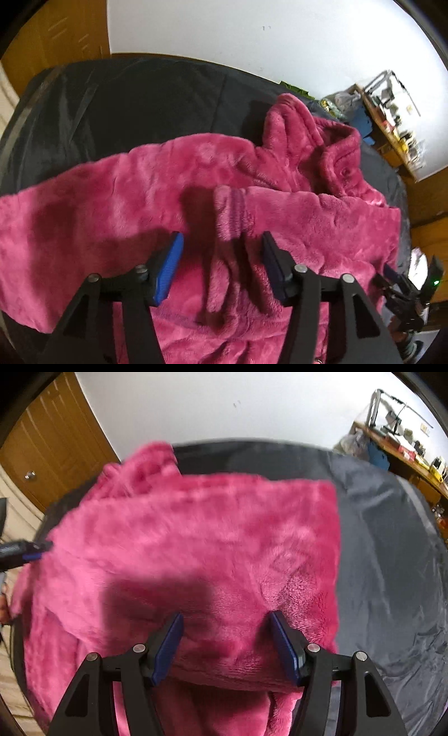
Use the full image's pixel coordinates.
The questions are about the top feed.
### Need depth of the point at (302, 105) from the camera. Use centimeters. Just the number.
19

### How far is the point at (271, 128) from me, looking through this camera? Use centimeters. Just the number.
18

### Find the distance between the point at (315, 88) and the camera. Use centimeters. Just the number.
119

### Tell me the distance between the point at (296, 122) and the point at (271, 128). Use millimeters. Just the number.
38

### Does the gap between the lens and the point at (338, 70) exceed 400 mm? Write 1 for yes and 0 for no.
1

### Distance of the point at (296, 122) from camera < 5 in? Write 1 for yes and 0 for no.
0

